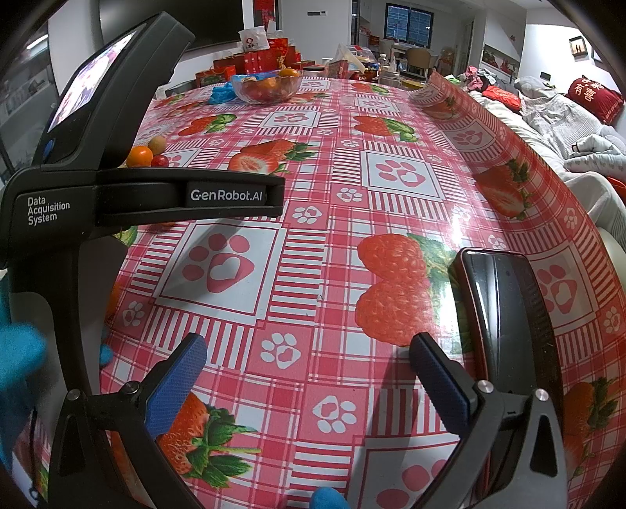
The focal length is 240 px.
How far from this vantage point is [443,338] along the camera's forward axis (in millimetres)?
112

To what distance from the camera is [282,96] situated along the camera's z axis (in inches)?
12.80

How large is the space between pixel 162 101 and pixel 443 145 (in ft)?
2.276

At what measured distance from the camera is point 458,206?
0.577 ft

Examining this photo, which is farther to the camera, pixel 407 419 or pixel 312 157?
pixel 312 157

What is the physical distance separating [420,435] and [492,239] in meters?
0.160

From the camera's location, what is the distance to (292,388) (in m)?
0.101

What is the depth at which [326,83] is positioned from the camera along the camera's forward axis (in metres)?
0.428

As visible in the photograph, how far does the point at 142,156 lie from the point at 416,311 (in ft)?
0.995

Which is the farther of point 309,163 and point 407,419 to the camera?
point 309,163

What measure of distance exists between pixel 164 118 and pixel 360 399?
54.9cm

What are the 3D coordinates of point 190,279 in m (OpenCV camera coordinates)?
(-0.072, 0.007, 0.136)

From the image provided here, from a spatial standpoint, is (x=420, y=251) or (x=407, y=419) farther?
(x=420, y=251)

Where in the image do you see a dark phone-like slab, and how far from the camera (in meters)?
(505, 313), 0.104 meters

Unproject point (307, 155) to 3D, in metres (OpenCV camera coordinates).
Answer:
(0.001, -0.110, 0.218)

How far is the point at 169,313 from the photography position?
0.401 feet

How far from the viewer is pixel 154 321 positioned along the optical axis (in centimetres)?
11.9

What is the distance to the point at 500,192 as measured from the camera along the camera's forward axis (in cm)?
18.4
